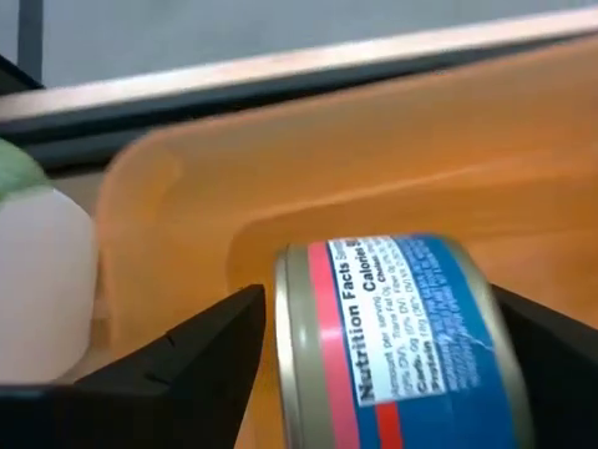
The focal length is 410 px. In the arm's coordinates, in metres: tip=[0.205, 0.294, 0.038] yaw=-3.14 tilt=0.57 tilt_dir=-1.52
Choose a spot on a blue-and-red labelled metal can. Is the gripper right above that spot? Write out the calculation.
Blue-and-red labelled metal can: pixel (400, 373)
Spot straight below the gripper: (373, 298)
Error right in the image ≈ 0.003 m
Error up in the image ≈ -0.016 m
Image right, in the arm's axes = (cos(yaw), sin(yaw)) = (cos(-3.14), sin(-3.14)) = (-1.000, -0.002)
Image up, in the arm's axes = (-sin(yaw), cos(yaw)) = (0.002, -1.000)
Move = error right · image right + error up · image up = 0.003 · (-1.000, -0.002) + (-0.016) · (0.002, -1.000) = (-0.003, 0.016) m
New position = tip + move = (0.205, 0.294) + (-0.003, 0.016) = (0.202, 0.310) m
Length of the move = √((-0.003)² + 0.016²) = 0.016 m
Lined up (within 0.02 m)? 0.016 < 0.02, so yes
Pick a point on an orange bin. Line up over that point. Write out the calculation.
Orange bin: pixel (538, 155)
Spot straight below the gripper: (373, 298)
Error right in the image ≈ 0.070 m
Error up in the image ≈ 0.058 m
Image right, in the arm's axes = (cos(yaw), sin(yaw)) = (cos(-3.14), sin(-3.14)) = (-1.000, -0.002)
Image up, in the arm's axes = (-sin(yaw), cos(yaw)) = (0.002, -1.000)
Move = error right · image right + error up · image up = 0.070 · (-1.000, -0.002) + 0.058 · (0.002, -1.000) = (-0.070, -0.058) m
New position = tip + move = (0.205, 0.294) + (-0.070, -0.058) = (0.135, 0.236) m
Length of the move = √((-0.070)² + (-0.058)²) = 0.091 m
Lined up already (within 0.02 m)? 0.091 ≥ 0.02, so no
